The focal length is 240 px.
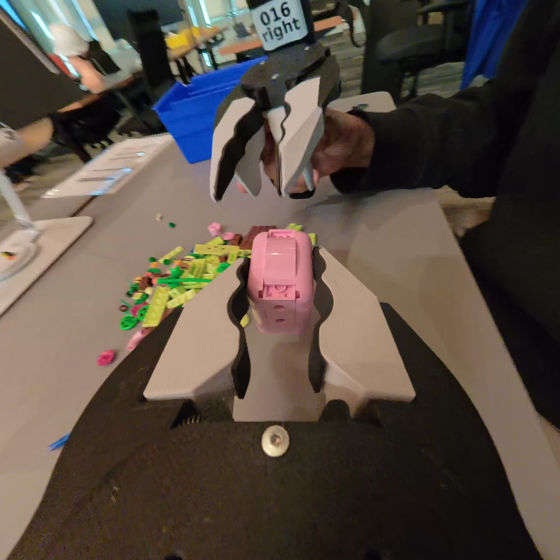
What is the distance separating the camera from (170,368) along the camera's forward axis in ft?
0.227

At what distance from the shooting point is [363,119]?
269 millimetres

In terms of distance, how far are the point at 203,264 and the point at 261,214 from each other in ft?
0.380

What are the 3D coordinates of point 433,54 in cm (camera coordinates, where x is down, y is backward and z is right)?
(-136.4, -142.8, 92.6)

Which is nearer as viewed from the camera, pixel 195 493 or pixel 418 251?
pixel 195 493

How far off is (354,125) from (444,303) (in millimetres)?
195

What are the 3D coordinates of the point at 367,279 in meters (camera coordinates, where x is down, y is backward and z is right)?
(-0.001, -0.223, 0.082)

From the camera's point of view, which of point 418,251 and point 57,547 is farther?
point 418,251

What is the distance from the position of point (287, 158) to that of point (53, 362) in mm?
290

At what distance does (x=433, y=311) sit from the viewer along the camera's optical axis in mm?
190

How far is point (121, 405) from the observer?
6.0 centimetres

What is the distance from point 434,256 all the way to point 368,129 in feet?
0.519

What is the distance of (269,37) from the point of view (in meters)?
0.198

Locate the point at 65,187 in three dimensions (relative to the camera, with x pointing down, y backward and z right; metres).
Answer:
(-0.213, -0.543, -0.495)

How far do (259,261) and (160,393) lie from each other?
7.5cm

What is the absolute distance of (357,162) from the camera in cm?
27.7

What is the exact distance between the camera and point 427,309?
19.3 cm

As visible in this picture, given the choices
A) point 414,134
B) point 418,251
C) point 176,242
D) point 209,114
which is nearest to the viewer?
point 418,251

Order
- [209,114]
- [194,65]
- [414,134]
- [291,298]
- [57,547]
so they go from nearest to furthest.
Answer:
1. [57,547]
2. [291,298]
3. [414,134]
4. [209,114]
5. [194,65]

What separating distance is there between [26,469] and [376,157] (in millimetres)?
426

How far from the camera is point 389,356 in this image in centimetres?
7.4

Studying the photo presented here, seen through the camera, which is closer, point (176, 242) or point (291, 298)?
point (291, 298)

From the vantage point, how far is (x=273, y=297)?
0.116m
